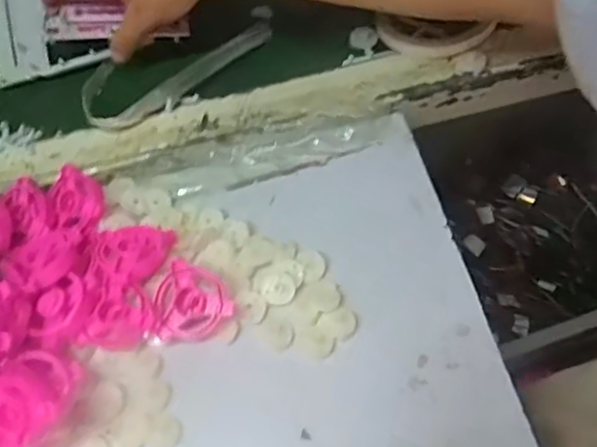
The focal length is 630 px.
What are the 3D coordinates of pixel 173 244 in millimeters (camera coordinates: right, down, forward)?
(-89, 15, 446)

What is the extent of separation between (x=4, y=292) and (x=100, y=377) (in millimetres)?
83

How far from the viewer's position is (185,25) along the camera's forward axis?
51.9cm

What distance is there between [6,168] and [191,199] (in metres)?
0.153

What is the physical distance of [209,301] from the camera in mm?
421

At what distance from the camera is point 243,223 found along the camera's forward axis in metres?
0.459

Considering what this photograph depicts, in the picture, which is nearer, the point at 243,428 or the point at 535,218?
the point at 243,428

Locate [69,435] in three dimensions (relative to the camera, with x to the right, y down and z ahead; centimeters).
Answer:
(-14.7, 13.6, 40.0)

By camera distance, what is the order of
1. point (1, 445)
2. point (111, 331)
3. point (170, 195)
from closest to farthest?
point (1, 445) < point (111, 331) < point (170, 195)

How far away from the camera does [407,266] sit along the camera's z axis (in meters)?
0.438

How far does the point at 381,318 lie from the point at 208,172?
17.5 cm

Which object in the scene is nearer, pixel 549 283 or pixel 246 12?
pixel 246 12

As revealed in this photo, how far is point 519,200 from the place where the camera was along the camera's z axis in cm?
79.5

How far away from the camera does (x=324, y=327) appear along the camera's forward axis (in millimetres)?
417

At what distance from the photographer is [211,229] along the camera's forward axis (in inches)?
17.91

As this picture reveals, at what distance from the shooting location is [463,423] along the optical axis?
38.2cm

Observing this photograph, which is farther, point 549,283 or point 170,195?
point 549,283

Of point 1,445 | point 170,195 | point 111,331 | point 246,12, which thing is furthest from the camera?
point 246,12

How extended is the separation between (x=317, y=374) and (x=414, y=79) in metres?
0.242

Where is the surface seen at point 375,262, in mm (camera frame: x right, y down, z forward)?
(54, 27, 442)

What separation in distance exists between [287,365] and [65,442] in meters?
0.149

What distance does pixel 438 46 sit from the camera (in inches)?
19.70

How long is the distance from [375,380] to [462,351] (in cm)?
5.9
